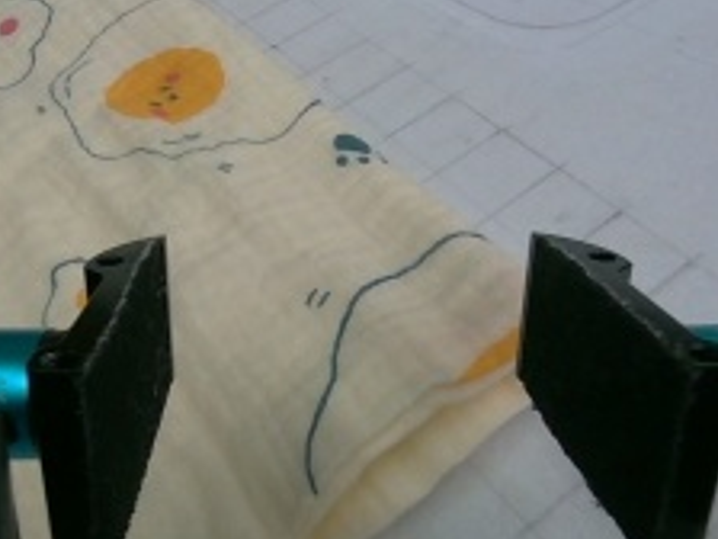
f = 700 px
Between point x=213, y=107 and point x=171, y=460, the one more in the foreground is point x=171, y=460.
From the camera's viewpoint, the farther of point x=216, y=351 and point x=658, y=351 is point x=216, y=351.
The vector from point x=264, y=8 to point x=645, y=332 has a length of 19.9cm.
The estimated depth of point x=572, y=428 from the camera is 9.4cm.
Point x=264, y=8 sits 24.0cm from the camera.
